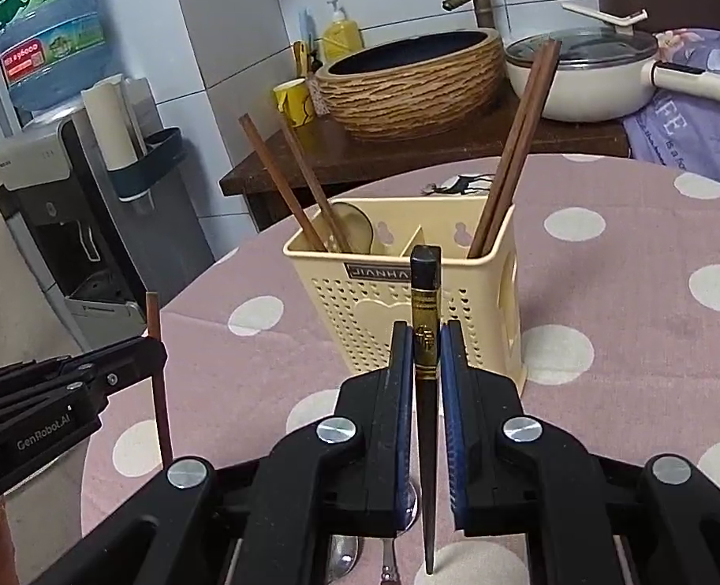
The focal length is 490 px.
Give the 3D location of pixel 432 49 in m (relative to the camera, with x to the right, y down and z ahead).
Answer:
(0.159, -0.556, 1.005)

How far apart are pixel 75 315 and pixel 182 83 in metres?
0.657

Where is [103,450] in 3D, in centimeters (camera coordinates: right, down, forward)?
(-26.2, 16.9, 42.8)

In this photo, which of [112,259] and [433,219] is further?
[112,259]

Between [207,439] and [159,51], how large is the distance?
33.77 inches

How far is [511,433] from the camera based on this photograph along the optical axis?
7.6 cm

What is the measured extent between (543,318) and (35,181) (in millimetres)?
990

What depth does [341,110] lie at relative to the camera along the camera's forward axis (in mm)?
864

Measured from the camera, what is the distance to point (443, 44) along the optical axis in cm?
99.0

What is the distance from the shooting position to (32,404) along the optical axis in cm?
14.2

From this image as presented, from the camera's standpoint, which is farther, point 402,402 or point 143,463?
point 143,463

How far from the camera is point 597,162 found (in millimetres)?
606

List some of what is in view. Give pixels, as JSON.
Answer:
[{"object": "gold band", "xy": [426, 332]}]

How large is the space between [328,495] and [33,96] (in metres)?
1.090

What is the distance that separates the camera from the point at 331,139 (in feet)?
3.257

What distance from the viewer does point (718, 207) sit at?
442mm

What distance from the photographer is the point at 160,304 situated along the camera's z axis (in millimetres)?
1050

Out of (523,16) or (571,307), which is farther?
(523,16)
